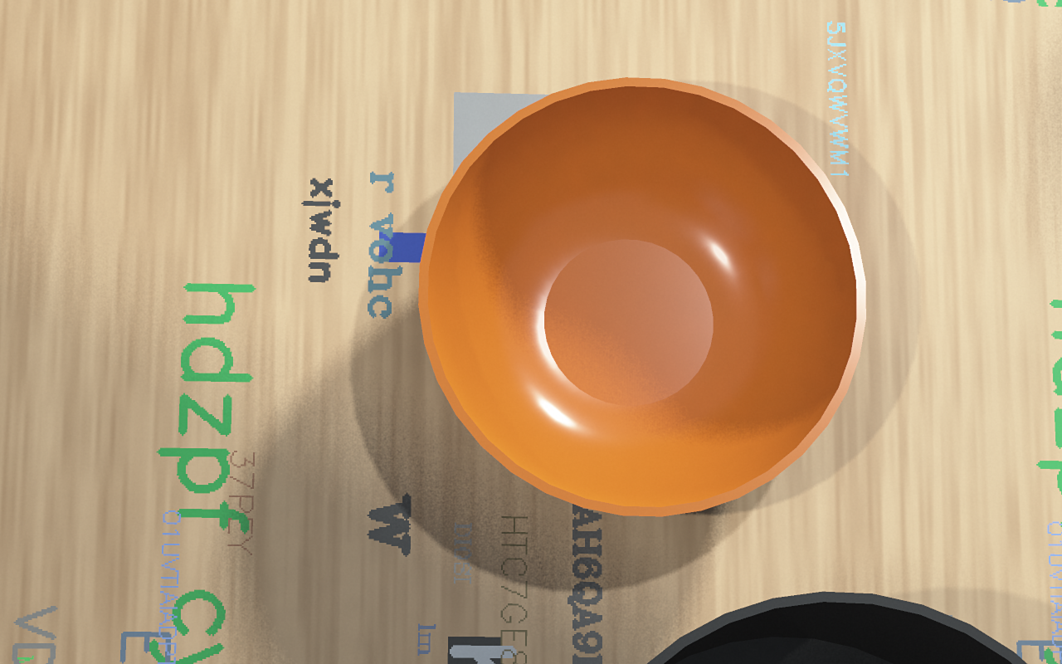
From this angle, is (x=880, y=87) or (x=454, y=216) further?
(x=880, y=87)

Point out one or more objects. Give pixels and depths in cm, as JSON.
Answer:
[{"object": "bowl", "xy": [642, 296], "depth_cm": 79.9}]

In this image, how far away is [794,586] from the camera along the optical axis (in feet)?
2.578

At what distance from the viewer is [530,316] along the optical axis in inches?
31.26

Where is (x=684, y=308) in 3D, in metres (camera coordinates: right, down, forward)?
(0.052, -0.008, 0.799)

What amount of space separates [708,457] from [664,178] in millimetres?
96

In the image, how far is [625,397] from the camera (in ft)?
2.595

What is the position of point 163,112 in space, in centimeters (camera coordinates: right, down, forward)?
(-12.4, -7.4, 80.5)

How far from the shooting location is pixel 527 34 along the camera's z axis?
2.688 ft

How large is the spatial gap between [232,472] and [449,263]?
0.327 ft

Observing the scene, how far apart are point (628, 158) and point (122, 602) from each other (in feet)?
0.725

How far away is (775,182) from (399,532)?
169 millimetres

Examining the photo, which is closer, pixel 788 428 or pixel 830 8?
pixel 788 428

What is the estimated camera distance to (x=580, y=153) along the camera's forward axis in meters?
0.789

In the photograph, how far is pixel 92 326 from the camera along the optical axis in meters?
0.788

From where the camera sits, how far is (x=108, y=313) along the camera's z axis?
78.9cm

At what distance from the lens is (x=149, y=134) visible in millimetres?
803
